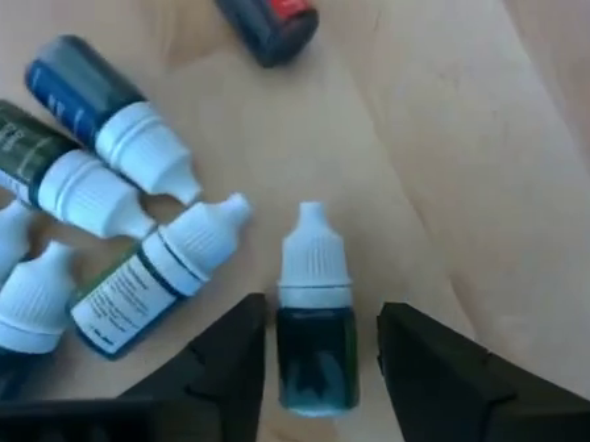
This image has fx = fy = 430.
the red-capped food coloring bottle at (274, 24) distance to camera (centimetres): 10.1
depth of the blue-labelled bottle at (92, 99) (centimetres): 9.9
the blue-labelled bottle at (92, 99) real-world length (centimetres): 4.9
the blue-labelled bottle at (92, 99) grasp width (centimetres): 1.7
